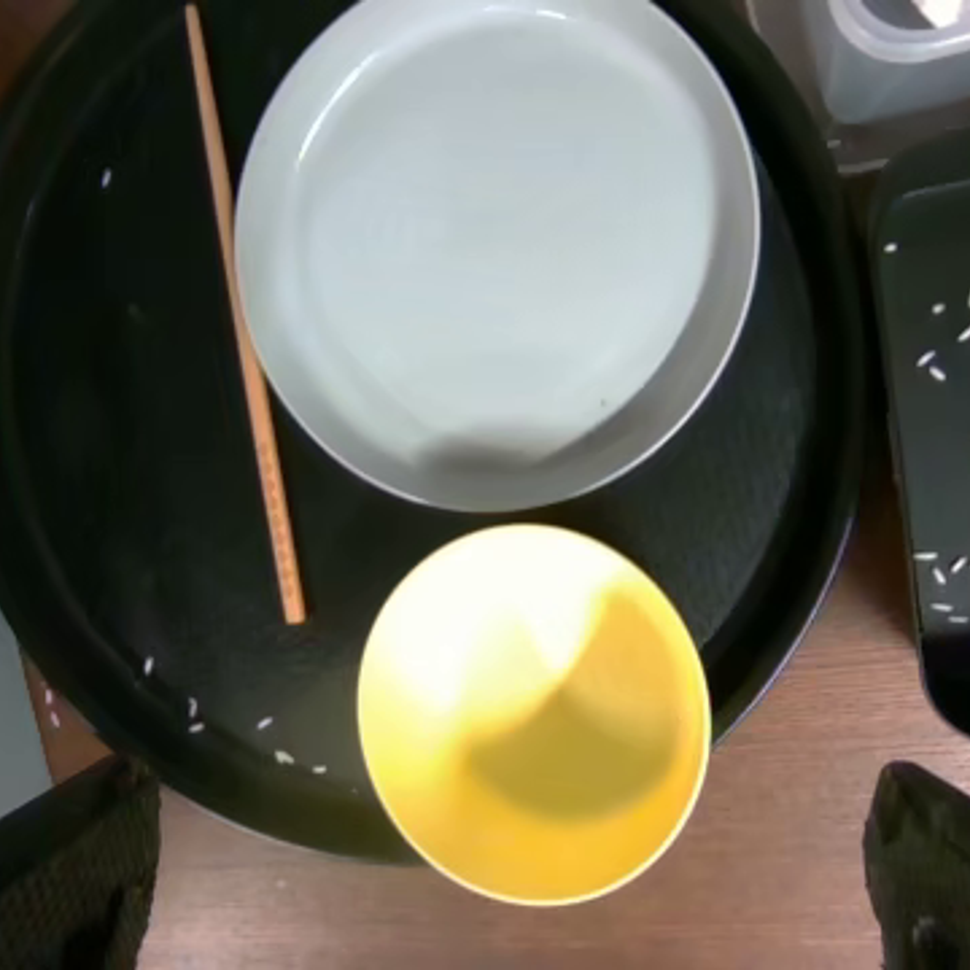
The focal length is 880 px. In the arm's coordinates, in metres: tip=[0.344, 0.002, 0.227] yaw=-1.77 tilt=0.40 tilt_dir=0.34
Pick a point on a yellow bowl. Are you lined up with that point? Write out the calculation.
Yellow bowl: pixel (534, 712)
Spot straight below the gripper: (644, 523)
Error right in the picture: about -0.037 m
Error up in the picture: about -0.070 m
Picture right, in the arm's axes = (cos(yaw), sin(yaw)) = (cos(-1.77), sin(-1.77)) = (-0.198, -0.980)
Picture up, in the arm's axes = (-sin(yaw), cos(yaw)) = (0.980, -0.198)
Move = error right * picture right + error up * picture up = -0.037 * (-0.198, -0.980) + (-0.070) * (0.980, -0.198) = (-0.061, 0.050) m
Target = tip + move = (0.344, 0.002) + (-0.061, 0.050) = (0.283, 0.052) m
Length of the move = sqrt((-0.061)^2 + 0.050^2) = 0.079 m
Lined up (within 0.02 m)? 0.079 >= 0.02, so no
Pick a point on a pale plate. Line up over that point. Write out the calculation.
Pale plate: pixel (499, 198)
Spot straight below the gripper: (644, 523)
Error right in the picture: about -0.055 m
Error up in the picture: about 0.119 m
Picture right, in the arm's axes = (cos(yaw), sin(yaw)) = (cos(-1.77), sin(-1.77)) = (-0.198, -0.980)
Picture up, in the arm's axes = (-sin(yaw), cos(yaw)) = (0.980, -0.198)
Move = error right * picture right + error up * picture up = -0.055 * (-0.198, -0.980) + 0.119 * (0.980, -0.198) = (0.128, 0.030) m
Target = tip + move = (0.344, 0.002) + (0.128, 0.030) = (0.472, 0.032) m
Length of the move = sqrt(0.128^2 + 0.030^2) = 0.131 m
Lined up already (within 0.02 m)? 0.131 >= 0.02, so no
